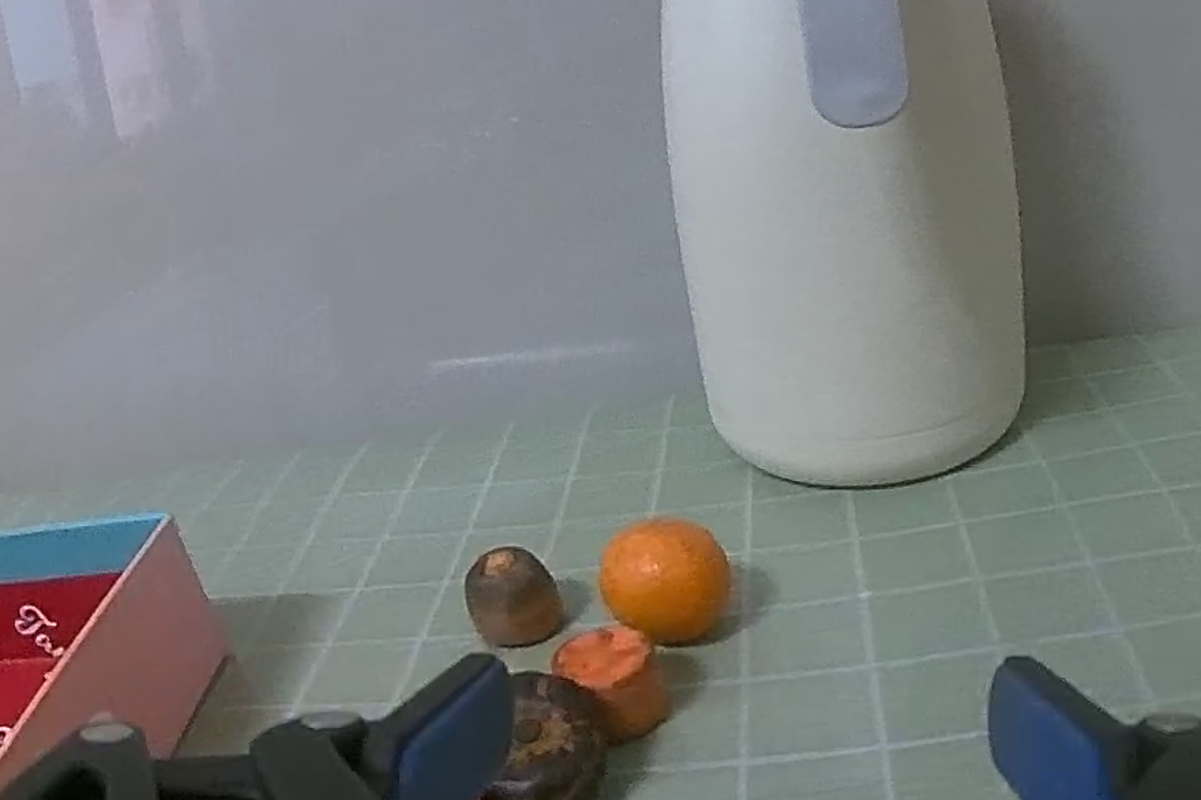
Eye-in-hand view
1. From the camera's view, to catch the white jug before it topples sideways into the small brown dome-shaped fruit at (x=515, y=604), put the support on its right or left side?
left
2. Suppose two grippers wait at opposite side edges of the image. Which one, right or left, has the longer reach to the white jug?
left
3. At the same distance, could all of the small brown dome-shaped fruit at (x=515, y=604) be captured in a frame sized to just contain the white jug?
yes
4. If a gripper can open just wide enough to grasp the small brown dome-shaped fruit at (x=515, y=604), can it open wide enough to grasp the white jug?
no
